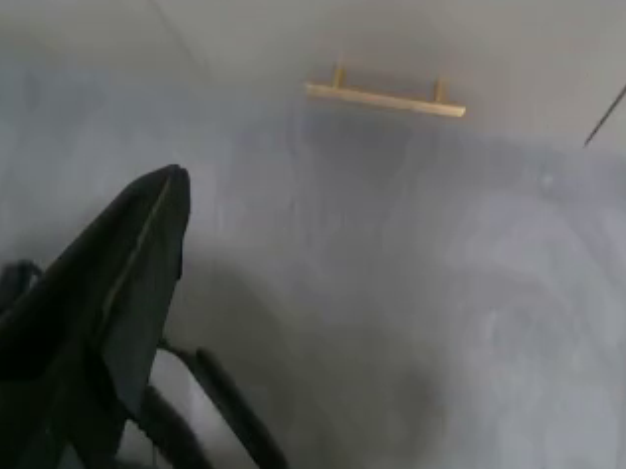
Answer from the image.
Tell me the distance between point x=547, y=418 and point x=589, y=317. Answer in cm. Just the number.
12.1

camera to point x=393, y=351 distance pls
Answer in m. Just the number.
0.739

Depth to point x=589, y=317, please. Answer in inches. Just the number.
27.8

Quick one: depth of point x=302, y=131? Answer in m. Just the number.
0.796

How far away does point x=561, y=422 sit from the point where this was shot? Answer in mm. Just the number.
700

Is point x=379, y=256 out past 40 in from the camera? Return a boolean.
False

